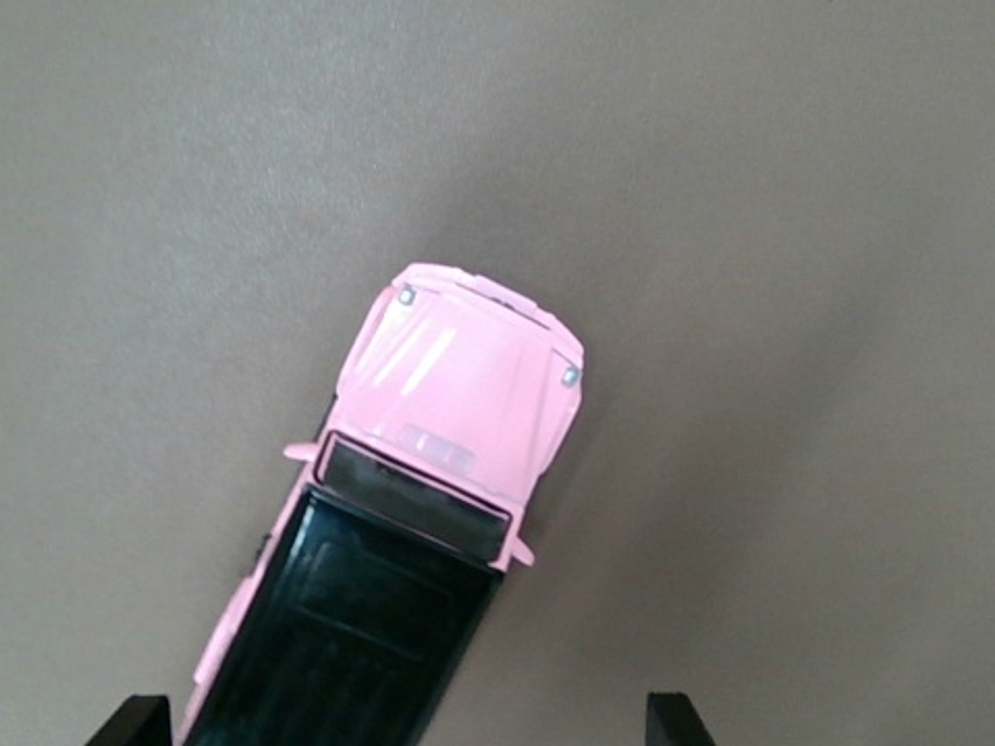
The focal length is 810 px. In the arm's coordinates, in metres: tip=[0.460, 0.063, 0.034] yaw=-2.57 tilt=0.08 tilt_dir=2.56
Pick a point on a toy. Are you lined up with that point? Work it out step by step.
Toy: at (393, 605)
Spot straight below the gripper: (410, 708)
Gap right in the image ≈ -0.002 m
Gap up in the image ≈ 0.024 m
Image right, in the arm's axes = (cos(yaw), sin(yaw)) = (cos(-2.57), sin(-2.57)) = (-0.841, -0.541)
Image up, in the arm's axes = (-sin(yaw), cos(yaw)) = (0.541, -0.841)
Move = gap right × image right + gap up × image up = -0.002 × (-0.841, -0.541) + 0.024 × (0.541, -0.841) = (0.015, -0.019) m
Target = tip + move = (0.460, 0.063) + (0.015, -0.019) = (0.475, 0.044) m
Distance to move = √(0.015² + (-0.019)²) = 0.024 m
Lined up (within 0.02 m)? 0.024 ≥ 0.02, so no
